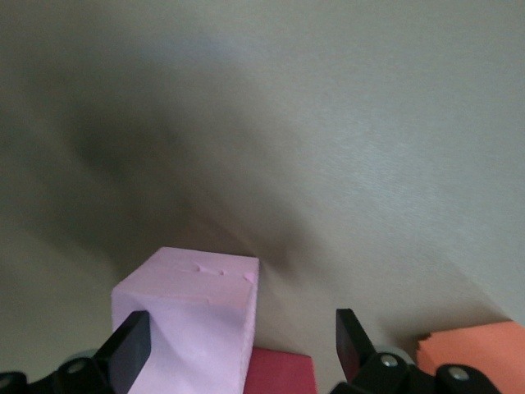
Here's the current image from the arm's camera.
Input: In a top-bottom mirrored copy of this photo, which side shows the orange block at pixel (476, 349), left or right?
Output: right
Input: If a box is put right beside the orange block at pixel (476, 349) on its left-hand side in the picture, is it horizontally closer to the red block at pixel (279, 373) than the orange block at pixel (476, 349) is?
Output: yes
